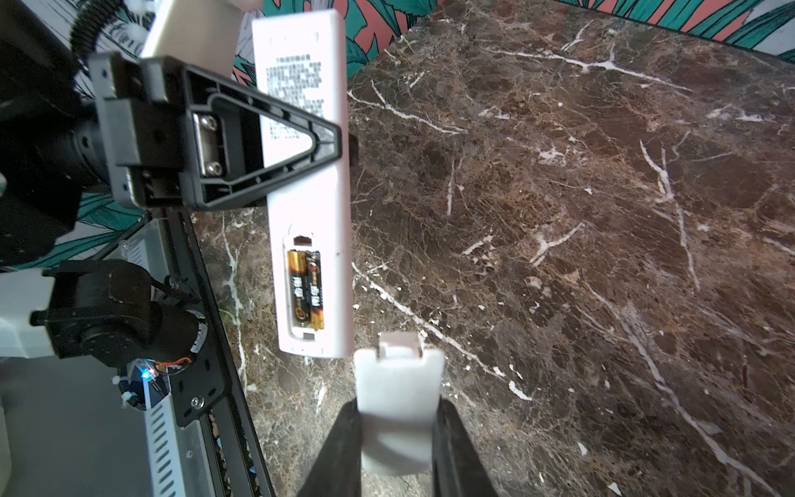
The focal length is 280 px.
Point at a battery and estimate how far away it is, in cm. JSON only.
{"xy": [296, 256], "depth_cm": 16.5}
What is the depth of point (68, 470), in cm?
35.4
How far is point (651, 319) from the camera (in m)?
0.250
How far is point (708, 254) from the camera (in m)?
0.258
